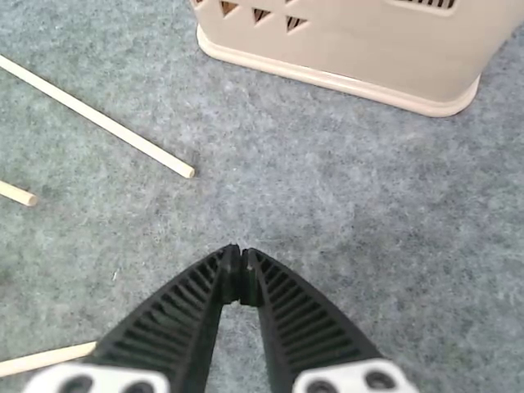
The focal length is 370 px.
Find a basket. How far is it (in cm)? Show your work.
Position in the image: (352, 57)
Endpoints: (214, 58), (490, 58)
Size in pixels = 490 - 214 = 276 px
Actual size ≈ 12.8 cm
Distance from the camera = focal length · actual size / size in pixels = 370 · 12.8 / 276 = 17.2 cm
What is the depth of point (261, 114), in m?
0.18
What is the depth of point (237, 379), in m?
0.14
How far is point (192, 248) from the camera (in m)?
0.17
